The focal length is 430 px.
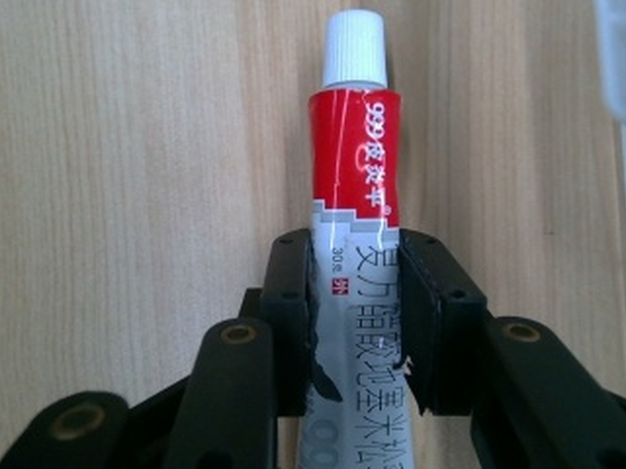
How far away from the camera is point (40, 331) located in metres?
0.114

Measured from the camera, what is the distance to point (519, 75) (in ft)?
0.355

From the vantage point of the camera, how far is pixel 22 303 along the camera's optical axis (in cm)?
11.4

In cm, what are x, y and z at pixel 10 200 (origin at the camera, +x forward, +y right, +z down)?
(11.3, -8.0, -0.9)

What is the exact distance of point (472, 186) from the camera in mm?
109

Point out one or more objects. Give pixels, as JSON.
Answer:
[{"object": "white cap", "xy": [355, 49]}]

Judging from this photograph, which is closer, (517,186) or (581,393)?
(581,393)

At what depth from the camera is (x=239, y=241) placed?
0.111 metres

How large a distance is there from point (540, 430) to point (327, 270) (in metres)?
0.047

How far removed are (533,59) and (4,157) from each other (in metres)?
0.140

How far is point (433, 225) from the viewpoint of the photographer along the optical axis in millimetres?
108

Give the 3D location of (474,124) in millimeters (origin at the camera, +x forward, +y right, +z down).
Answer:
(109, 42, -28)

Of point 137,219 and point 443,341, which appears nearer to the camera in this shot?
point 443,341

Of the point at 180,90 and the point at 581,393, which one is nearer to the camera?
the point at 581,393

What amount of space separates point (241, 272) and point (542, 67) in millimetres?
94

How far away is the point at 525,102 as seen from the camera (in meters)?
0.108

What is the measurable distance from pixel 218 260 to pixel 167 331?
2.3 cm

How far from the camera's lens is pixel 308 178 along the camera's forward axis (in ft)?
0.317
